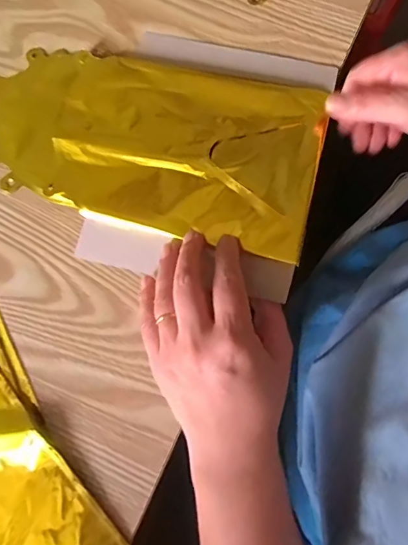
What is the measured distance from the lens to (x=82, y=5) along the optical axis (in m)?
0.368

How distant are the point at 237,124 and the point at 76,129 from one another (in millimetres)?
128

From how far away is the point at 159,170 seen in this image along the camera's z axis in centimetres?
33.6

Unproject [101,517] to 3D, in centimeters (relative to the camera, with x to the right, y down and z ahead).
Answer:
(-6.3, 15.8, 33.4)

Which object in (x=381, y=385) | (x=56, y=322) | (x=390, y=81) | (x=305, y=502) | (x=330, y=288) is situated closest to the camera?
(x=390, y=81)

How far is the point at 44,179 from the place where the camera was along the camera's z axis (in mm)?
356

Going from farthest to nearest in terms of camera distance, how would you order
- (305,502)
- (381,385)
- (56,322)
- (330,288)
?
(330,288), (305,502), (56,322), (381,385)

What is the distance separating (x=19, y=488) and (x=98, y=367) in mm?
87

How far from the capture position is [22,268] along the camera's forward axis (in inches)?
14.06

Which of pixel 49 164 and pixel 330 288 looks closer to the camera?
pixel 49 164

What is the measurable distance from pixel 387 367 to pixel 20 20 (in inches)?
16.05

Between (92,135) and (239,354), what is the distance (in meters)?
0.207

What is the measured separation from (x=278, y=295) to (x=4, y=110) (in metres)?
0.266

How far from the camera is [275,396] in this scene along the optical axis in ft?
0.945

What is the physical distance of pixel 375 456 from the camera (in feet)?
0.957

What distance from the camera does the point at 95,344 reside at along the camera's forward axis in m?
0.345

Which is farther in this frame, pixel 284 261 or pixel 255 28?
pixel 255 28

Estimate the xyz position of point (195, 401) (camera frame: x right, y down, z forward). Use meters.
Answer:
(-0.002, 0.074, 0.280)

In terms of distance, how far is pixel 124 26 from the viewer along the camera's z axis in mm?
360

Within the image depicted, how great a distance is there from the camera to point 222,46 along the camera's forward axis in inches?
13.46

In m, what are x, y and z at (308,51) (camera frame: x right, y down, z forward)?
(0.085, -0.180, 0.330)

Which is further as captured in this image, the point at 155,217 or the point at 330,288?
the point at 330,288

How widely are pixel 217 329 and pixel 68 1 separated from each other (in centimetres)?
30.9
